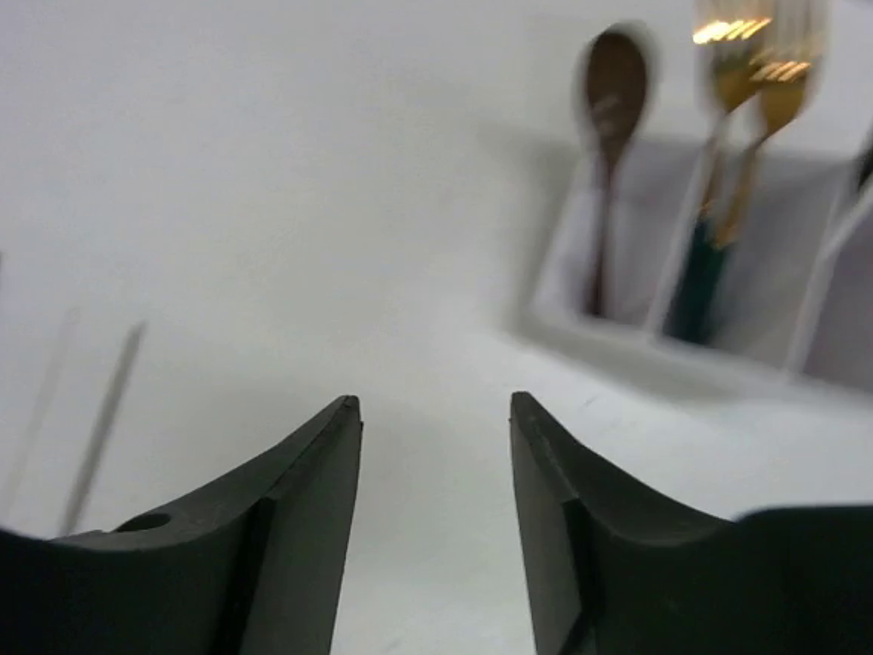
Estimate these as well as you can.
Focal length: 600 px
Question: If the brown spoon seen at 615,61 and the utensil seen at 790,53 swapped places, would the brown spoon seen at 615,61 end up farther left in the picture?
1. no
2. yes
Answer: 1

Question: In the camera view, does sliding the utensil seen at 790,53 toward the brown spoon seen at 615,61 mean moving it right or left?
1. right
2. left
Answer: 2

